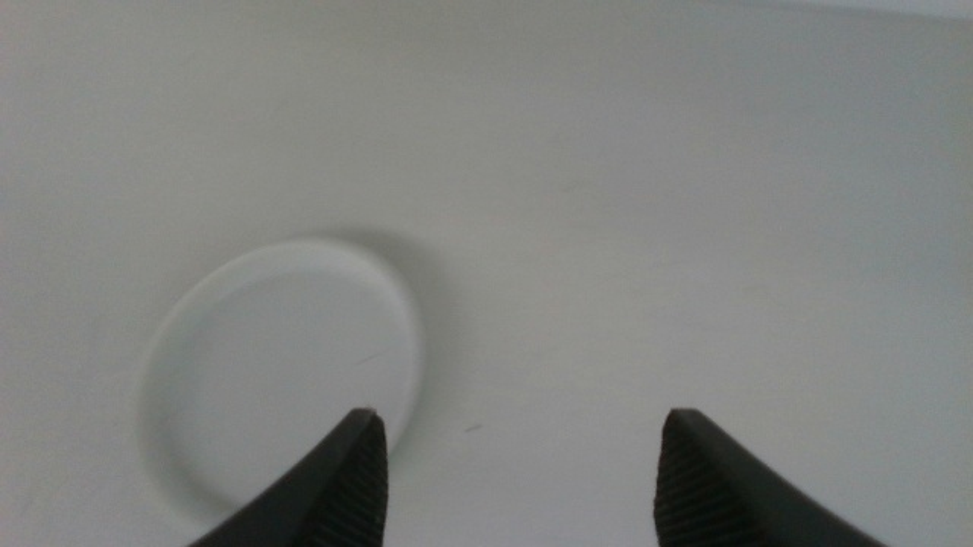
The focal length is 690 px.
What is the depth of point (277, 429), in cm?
44.7
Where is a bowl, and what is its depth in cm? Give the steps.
Location: (282, 373)
Endpoints: (140, 423), (416, 310)
Size in the image = sqrt((416 - 140)**2 + (423 - 310)**2) = 298 px
True size ~ 19.5 cm
Depth = focal length * true size / size in the image = 690 * 19.5 / 298 = 45.2 cm
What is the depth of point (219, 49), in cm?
59.4
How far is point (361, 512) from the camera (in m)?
0.099
